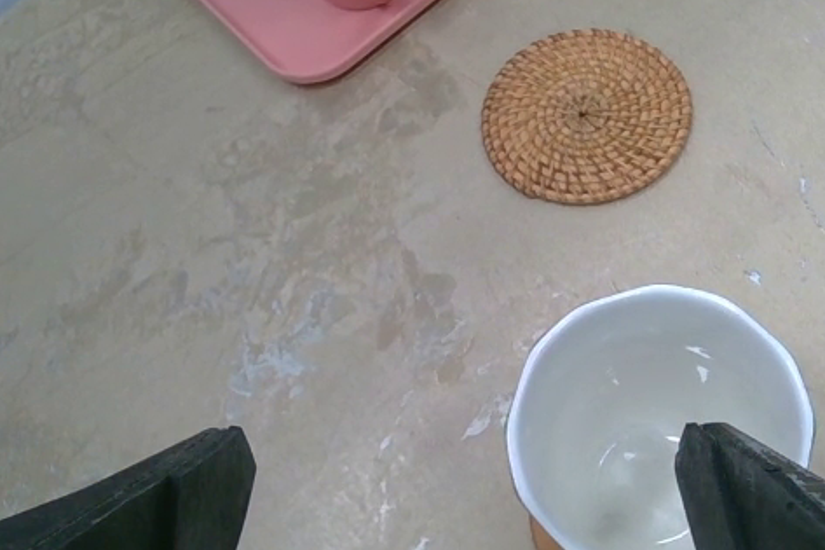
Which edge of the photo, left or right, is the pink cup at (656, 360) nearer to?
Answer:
right
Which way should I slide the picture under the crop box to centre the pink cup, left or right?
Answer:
left
